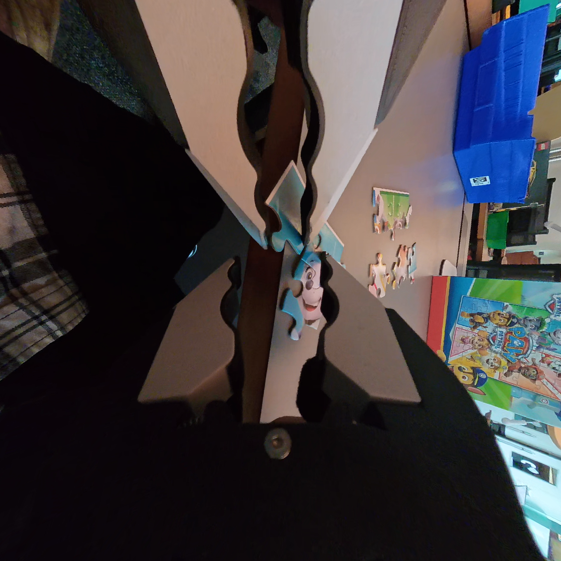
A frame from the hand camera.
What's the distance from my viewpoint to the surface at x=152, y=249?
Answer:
around 22.9 cm
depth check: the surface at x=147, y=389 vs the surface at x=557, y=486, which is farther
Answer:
the surface at x=557, y=486
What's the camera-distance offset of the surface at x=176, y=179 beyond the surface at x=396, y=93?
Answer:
around 17.4 cm
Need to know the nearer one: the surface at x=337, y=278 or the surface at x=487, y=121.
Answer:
the surface at x=337, y=278
